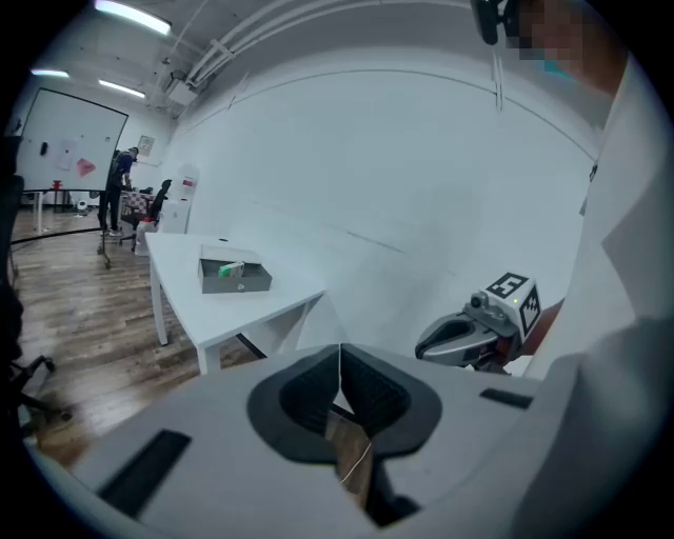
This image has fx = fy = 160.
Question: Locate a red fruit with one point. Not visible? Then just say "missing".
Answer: missing

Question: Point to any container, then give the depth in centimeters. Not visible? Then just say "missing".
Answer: 234,277, 45.2 centimetres

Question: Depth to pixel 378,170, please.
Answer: About 66.5 centimetres.

